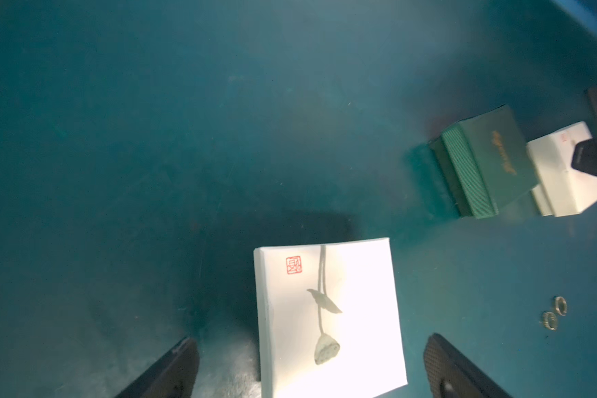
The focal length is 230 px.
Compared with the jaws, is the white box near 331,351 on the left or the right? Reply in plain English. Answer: Compared with the jaws, the white box near 331,351 is off to the right.
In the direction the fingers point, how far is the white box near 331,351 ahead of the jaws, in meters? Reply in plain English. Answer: The remaining forward travel before the fingers are even with the white box near 331,351 is 0.017 m.
